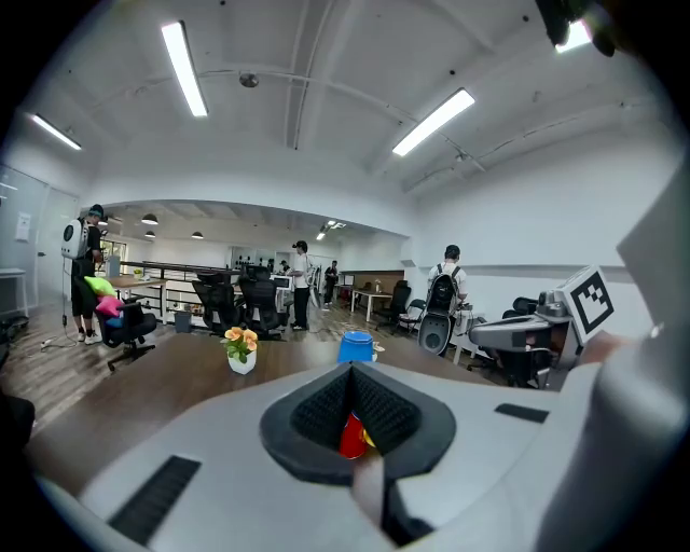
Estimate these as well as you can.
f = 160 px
what is distance of the spot at x=318, y=249 to the camera
Report lengths in meters. Digits only.
Answer:
5.16
Which has the larger distance to the camera, the spot at x=455, y=214 or the spot at x=386, y=130?
Answer:
spot at x=455, y=214
Find the depth of the spot at x=312, y=228. Report lengths in meters. Digits only.
Answer:
5.02
Measured from the camera, is the spot at x=288, y=211 farther than the spot at x=475, y=378? Yes or no?
Answer:
Yes.
What's the depth to the spot at x=418, y=323? Report lengths in meters. Digits only.
Answer:
2.98
